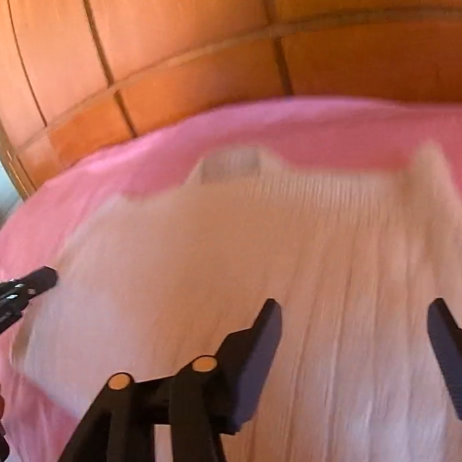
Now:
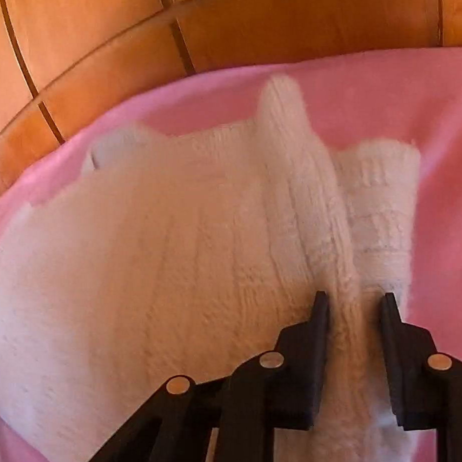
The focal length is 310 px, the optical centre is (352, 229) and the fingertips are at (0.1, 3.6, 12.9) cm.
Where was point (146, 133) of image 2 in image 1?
[270, 158]
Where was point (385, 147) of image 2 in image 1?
out of view
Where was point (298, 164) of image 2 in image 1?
[456, 229]
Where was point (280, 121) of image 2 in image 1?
[440, 190]
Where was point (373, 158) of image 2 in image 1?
out of view
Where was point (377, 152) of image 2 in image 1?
out of view
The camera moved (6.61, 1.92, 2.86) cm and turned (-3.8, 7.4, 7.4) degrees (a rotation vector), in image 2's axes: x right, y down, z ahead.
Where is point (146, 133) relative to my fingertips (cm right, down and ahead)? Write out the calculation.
Match in image 1: (270, 158)
Lens distortion: too large to triangulate
Estimated depth ~ 21.8 cm
Right of the camera ~ -18.0 cm
Down from the camera ~ -8.4 cm
From the fingertips = (right, down, depth) - fingertips = (-18.0, -8.4, 21.8) - (0.1, 3.6, 12.9) = (-18.1, -12.0, 8.9) cm
If I closed now, would that point be between the fingertips? no
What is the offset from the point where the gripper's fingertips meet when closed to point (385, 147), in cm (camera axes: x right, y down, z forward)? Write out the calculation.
Match in image 1: out of view, so can't triangulate
Estimated depth ~ 15.1 cm
Right of the camera = (x - centre x) * depth / focal length = (385 - 352) * 15.1 / 310 = 1.6 cm
Down from the camera = (y - centre y) * depth / focal length = (147 - 229) * 15.1 / 310 = -4.0 cm
From the fingertips = (right, down, depth) - fingertips = (1.6, -4.0, 15.1) - (0.1, 3.6, 12.9) = (1.5, -7.6, 2.2) cm
If I closed now, would that point be between the fingertips? no
